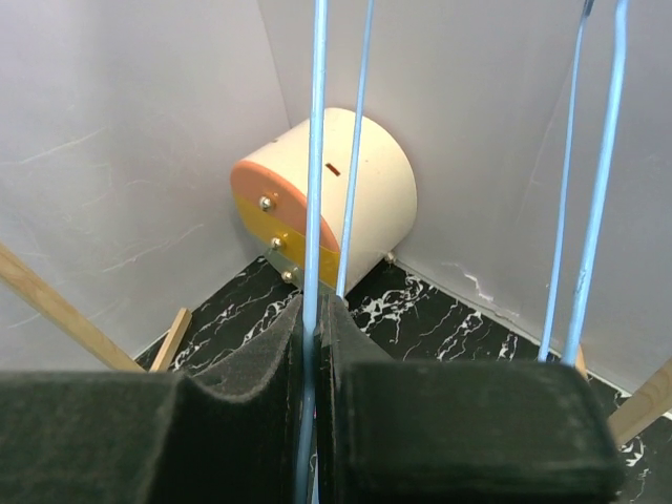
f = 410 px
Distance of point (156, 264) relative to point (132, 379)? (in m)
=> Estimated: 0.671 meters.
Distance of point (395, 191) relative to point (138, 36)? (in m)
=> Estimated: 0.366 meters.
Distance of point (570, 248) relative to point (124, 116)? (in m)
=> Estimated: 0.565 meters.
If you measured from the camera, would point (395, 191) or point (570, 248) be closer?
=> That would be point (570, 248).
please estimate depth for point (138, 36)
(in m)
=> I'd say 0.479 meters.
